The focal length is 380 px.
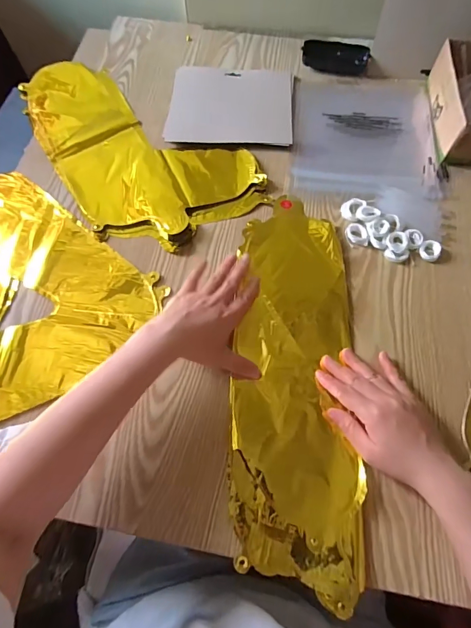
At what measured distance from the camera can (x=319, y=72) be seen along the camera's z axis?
645 mm

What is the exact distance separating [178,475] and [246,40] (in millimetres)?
732

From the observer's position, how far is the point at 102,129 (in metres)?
0.593

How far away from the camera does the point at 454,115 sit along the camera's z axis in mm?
512

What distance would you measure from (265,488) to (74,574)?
1.934ft

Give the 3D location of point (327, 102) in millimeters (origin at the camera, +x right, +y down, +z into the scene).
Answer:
(151, -349, 608)

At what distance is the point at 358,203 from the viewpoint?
0.517m

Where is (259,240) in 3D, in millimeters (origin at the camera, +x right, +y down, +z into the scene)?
(32, -99, 507)

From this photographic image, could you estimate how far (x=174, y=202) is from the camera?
52.6 cm

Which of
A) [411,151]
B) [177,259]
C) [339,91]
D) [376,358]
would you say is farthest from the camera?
[339,91]

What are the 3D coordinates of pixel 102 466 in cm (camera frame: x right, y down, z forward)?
(-13.6, 15.4, 40.5)

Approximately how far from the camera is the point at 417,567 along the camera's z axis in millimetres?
371

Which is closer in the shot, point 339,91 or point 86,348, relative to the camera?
point 86,348

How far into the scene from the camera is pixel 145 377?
14.55 inches

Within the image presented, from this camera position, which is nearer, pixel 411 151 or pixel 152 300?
pixel 152 300

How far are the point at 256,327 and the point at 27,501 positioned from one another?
0.270 metres

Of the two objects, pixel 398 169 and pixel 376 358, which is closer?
pixel 376 358

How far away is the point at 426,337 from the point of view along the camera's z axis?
17.91 inches

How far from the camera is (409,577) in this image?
0.369 metres

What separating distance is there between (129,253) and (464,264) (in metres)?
0.433

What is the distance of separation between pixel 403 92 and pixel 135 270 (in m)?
0.535

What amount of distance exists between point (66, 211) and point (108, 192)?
6.5 cm

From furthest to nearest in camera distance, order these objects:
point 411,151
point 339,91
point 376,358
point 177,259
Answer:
1. point 339,91
2. point 411,151
3. point 177,259
4. point 376,358
